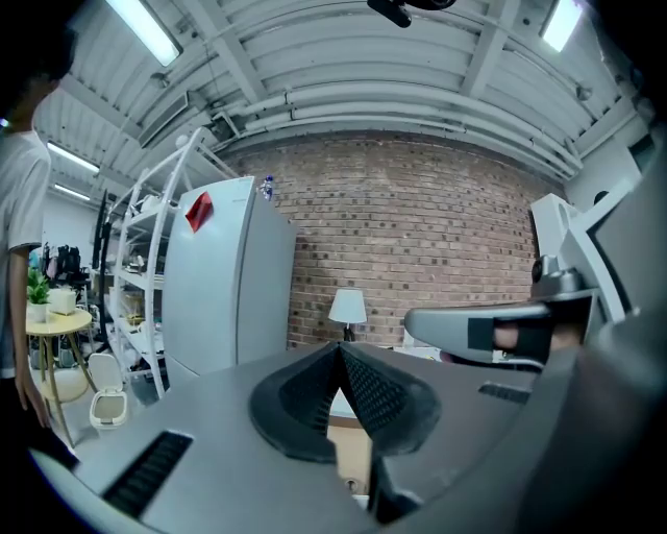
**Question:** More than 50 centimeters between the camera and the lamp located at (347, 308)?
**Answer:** Yep.

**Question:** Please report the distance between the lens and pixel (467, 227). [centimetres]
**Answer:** 96.7

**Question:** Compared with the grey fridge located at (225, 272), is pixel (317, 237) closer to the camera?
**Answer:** Nope.

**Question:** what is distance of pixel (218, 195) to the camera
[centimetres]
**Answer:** 55.5

